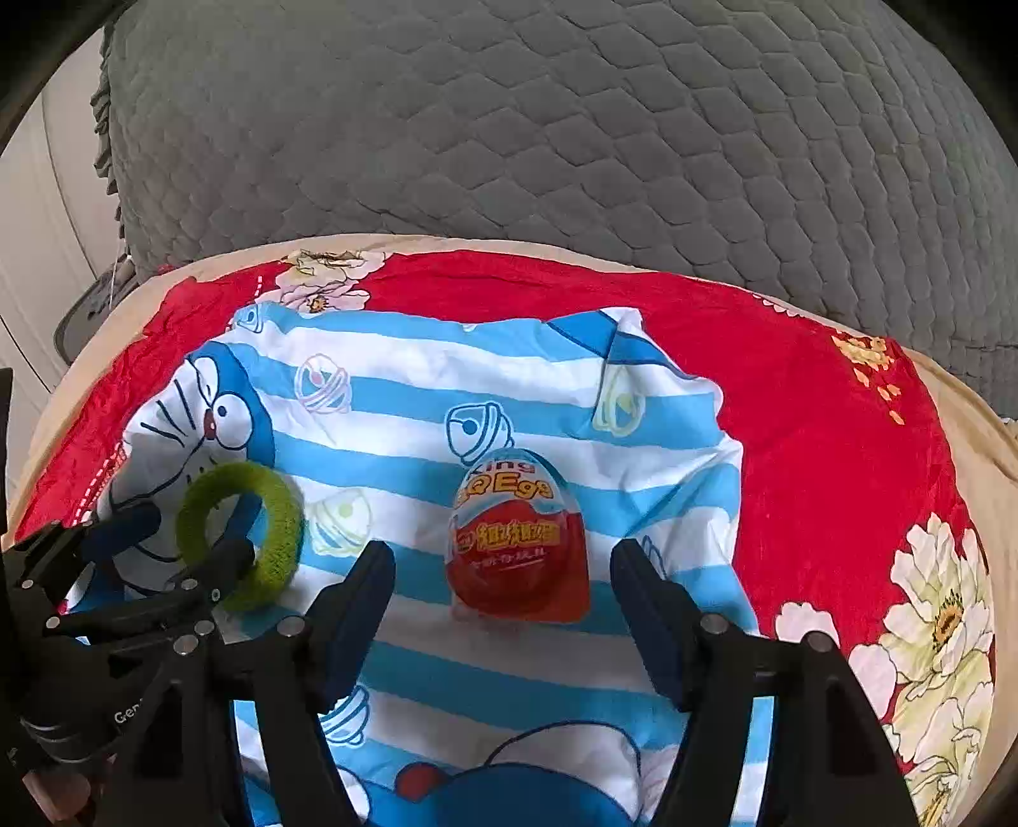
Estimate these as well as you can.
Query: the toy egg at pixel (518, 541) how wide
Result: approx. 4.8 cm
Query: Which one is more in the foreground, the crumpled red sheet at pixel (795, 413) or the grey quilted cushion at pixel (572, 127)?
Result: the crumpled red sheet
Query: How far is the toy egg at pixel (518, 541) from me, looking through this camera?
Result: approx. 12.3 cm
